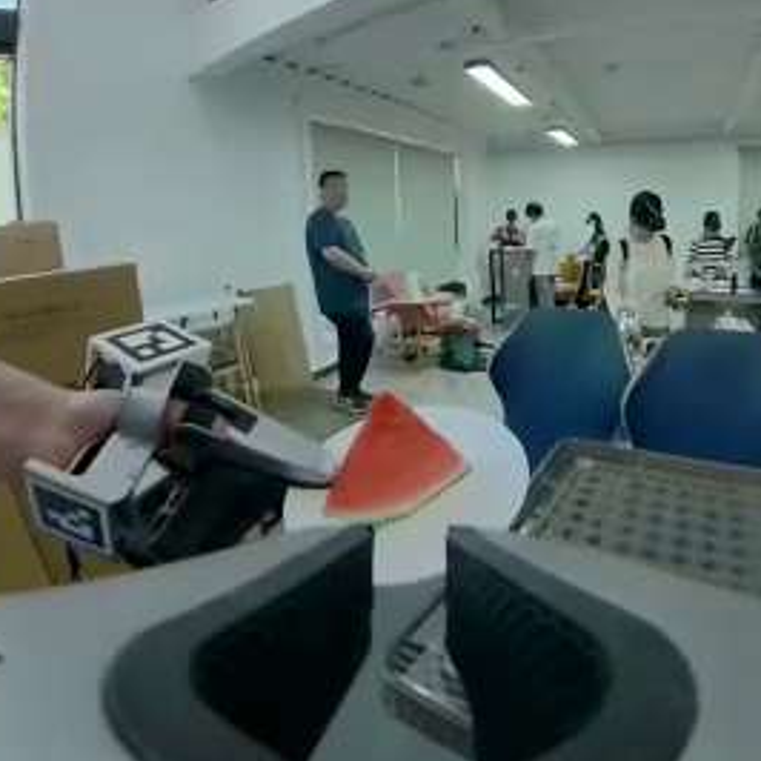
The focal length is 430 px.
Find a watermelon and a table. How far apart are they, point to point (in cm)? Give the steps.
Watermelon: pixel (393, 462), depth: about 23.9 cm
Table: pixel (733, 522), depth: about 53.0 cm
Difference in the image plane: about 53.4 cm
Depth difference = 53.0 - 23.9 = 29.1 cm
Distance = sqrt(difference in the image plane^2 + depth difference^2) = sqrt(53.4^2 + 29.1^2) = 60.8 cm
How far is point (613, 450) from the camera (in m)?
0.78
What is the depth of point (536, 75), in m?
3.69
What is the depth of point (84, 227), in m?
2.21
